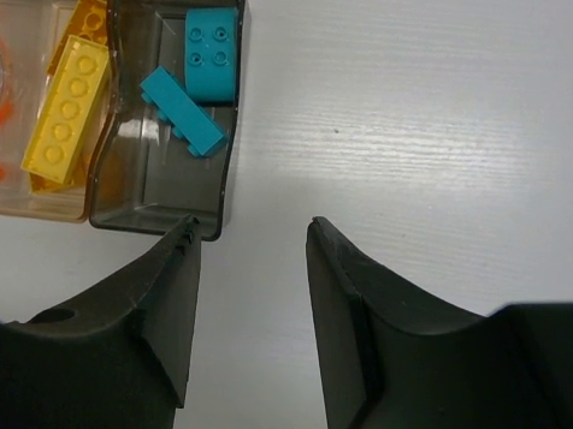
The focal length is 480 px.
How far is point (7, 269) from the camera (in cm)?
34.7
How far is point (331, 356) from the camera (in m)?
0.105
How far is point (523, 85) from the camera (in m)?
0.323
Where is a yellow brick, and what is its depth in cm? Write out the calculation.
Position in the image: (55, 143)
Edge pixels: (43, 177), (93, 43)
Span in the image = √((93 - 43)² + (177 - 43)²) = 143 px
Real span ≈ 9.5 cm
Distance = focal length × real span / span in the image = 480 × 9.5 / 143 = 31.9 cm
